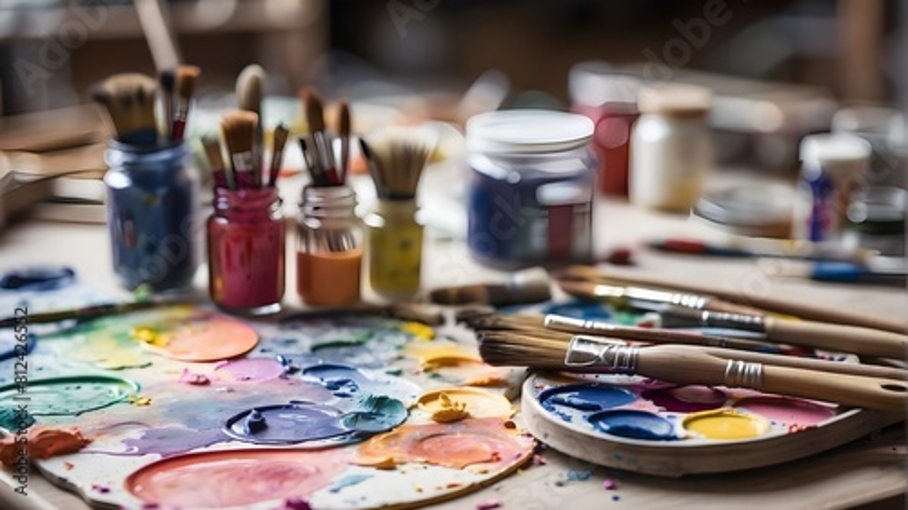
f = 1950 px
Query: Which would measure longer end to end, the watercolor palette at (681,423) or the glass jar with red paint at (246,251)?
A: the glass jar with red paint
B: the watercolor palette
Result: B
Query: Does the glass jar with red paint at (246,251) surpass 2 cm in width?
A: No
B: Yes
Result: B
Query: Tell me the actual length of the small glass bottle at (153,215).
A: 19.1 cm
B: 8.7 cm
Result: B
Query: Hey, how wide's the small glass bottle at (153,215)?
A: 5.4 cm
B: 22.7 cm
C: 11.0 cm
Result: A
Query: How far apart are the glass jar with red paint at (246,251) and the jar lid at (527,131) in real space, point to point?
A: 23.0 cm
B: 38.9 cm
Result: A
